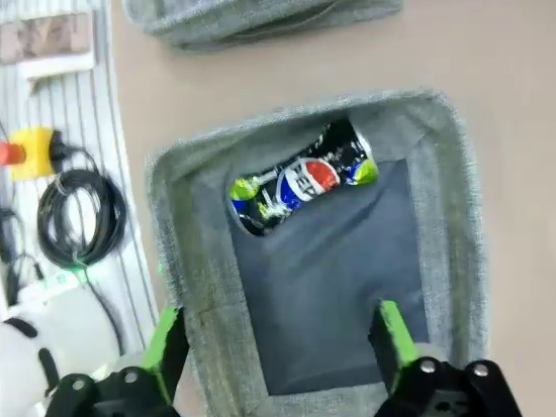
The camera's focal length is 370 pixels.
From the lens, pixel (286, 132) is about 10.8 inches away.
From where the picture was taken, pixel (443, 242) is about 11.4 inches away.
Taking depth into account, pixel (286, 132) and pixel (443, 242) are 6.4 inches apart.
Between pixel (199, 96) and pixel (539, 395), the distance is 19.1 inches.
From where the picture was taken, pixel (445, 58) is about 11.2 inches away.
